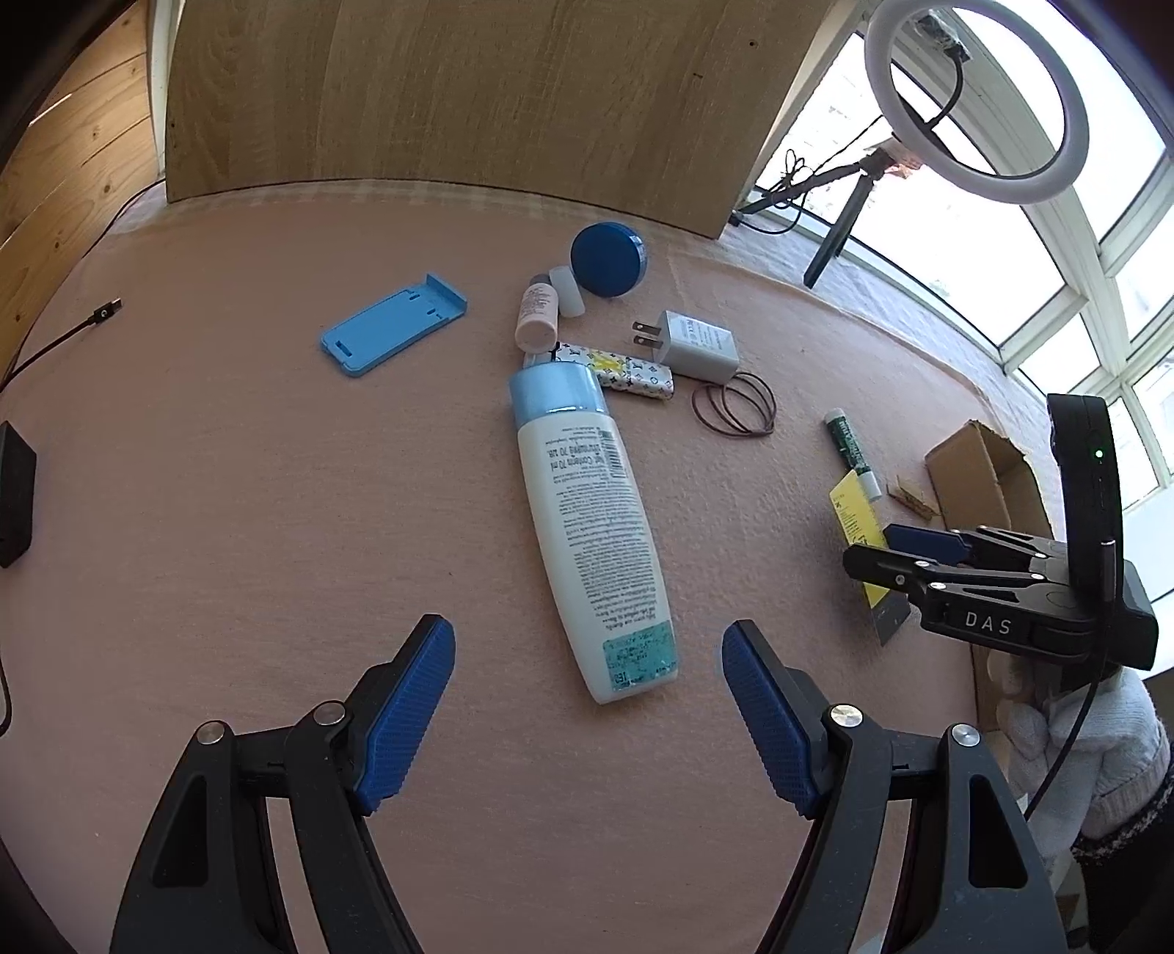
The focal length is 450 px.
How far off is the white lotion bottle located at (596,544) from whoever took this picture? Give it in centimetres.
~16.6 centimetres

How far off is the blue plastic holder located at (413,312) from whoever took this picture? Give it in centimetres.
~21.6 centimetres

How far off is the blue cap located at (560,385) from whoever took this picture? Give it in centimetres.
~19.1 centimetres

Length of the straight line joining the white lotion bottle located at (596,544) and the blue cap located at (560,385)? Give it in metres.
~0.073 metres

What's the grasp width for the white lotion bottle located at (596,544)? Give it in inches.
~1.7 inches

